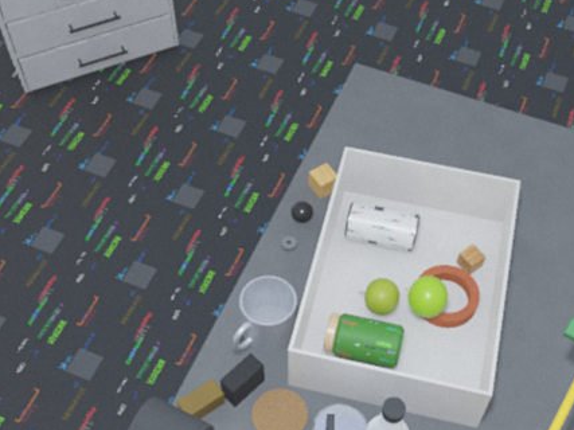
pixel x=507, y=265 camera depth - 1.37 m.
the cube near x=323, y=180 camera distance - 1.57 m.
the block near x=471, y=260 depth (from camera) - 1.48 m.
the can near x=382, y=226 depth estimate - 1.49 m.
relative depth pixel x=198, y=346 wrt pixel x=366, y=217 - 0.94 m.
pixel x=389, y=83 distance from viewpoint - 1.76 m.
